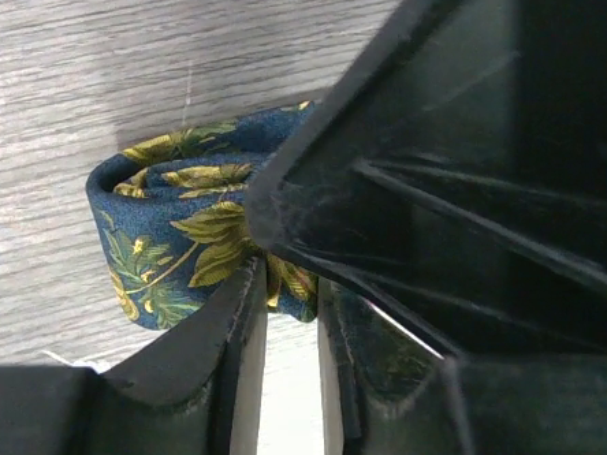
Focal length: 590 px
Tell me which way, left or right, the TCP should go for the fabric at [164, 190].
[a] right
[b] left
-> b
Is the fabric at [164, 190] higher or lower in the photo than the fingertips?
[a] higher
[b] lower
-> a
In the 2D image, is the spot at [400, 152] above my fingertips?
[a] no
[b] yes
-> b
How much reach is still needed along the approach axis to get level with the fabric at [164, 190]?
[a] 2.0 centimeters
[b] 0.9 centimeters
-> b
